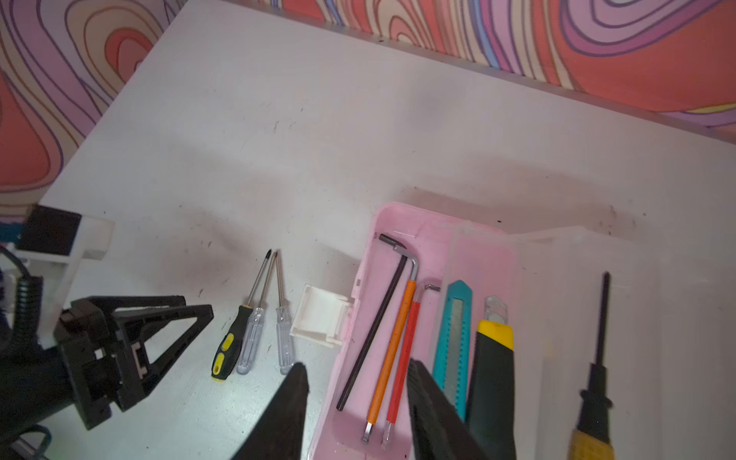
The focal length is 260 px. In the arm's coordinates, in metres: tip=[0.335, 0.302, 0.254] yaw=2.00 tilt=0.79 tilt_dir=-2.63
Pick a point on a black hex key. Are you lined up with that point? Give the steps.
Black hex key: pixel (372, 334)
Going straight down, the gripper lands at: (366, 337)
Error right in the picture ≈ 0.007 m
Error up in the picture ≈ 0.003 m
Picture right, in the arm's axes = (cos(yaw), sin(yaw)) = (cos(2.00), sin(2.00)) = (-0.416, 0.909)
Picture up, in the arm's axes = (-sin(yaw), cos(yaw)) = (-0.909, -0.416)
Move = error right · picture right + error up · picture up = 0.007 · (-0.416, 0.909) + 0.003 · (-0.909, -0.416) = (-0.006, 0.005) m
Goal = tip + move = (0.335, 0.302) + (-0.006, 0.005) = (0.329, 0.307) m
Distance to move = √((-0.006)² + 0.005²) = 0.008 m
Lined up (within 0.02 m)? 0.008 < 0.02, so yes
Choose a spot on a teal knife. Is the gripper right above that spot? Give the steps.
Teal knife: pixel (452, 338)
Going straight down, the gripper lands at: (366, 337)
Error right in the picture ≈ 0.079 m
Error up in the picture ≈ 0.004 m
Picture right, in the arm's axes = (cos(yaw), sin(yaw)) = (cos(2.00), sin(2.00)) = (-0.416, 0.909)
Picture up, in the arm's axes = (-sin(yaw), cos(yaw)) = (-0.909, -0.416)
Move = error right · picture right + error up · picture up = 0.079 · (-0.416, 0.909) + 0.004 · (-0.909, -0.416) = (-0.036, 0.070) m
Goal = tip + move = (0.335, 0.302) + (-0.036, 0.070) = (0.299, 0.372) m
Distance to move = √((-0.036)² + 0.070²) = 0.079 m
Lined up (within 0.02 m)? 0.079 ≥ 0.02, so no
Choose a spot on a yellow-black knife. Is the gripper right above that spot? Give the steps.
Yellow-black knife: pixel (491, 378)
Going straight down, the gripper lands at: (366, 337)
Error right in the picture ≈ 0.106 m
Error up in the picture ≈ -0.025 m
Picture right, in the arm's axes = (cos(yaw), sin(yaw)) = (cos(2.00), sin(2.00)) = (-0.416, 0.909)
Picture up, in the arm's axes = (-sin(yaw), cos(yaw)) = (-0.909, -0.416)
Move = error right · picture right + error up · picture up = 0.106 · (-0.416, 0.909) + (-0.025) · (-0.909, -0.416) = (-0.021, 0.107) m
Goal = tip + move = (0.335, 0.302) + (-0.021, 0.107) = (0.314, 0.409) m
Distance to move = √((-0.021)² + 0.107²) = 0.109 m
Lined up (within 0.02 m)? 0.109 ≥ 0.02, so no
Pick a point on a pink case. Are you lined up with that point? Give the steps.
Pink case: pixel (398, 223)
Going straight down, the gripper lands at: (366, 337)
Error right in the picture ≈ 0.043 m
Error up in the picture ≈ 0.129 m
Picture right, in the arm's axes = (cos(yaw), sin(yaw)) = (cos(2.00), sin(2.00)) = (-0.416, 0.909)
Picture up, in the arm's axes = (-sin(yaw), cos(yaw)) = (-0.909, -0.416)
Move = error right · picture right + error up · picture up = 0.043 · (-0.416, 0.909) + 0.129 · (-0.909, -0.416) = (-0.135, -0.015) m
Goal = tip + move = (0.335, 0.302) + (-0.135, -0.015) = (0.200, 0.287) m
Distance to move = √((-0.135)² + (-0.015)²) = 0.136 m
Lined up (within 0.02 m)? 0.136 ≥ 0.02, so no
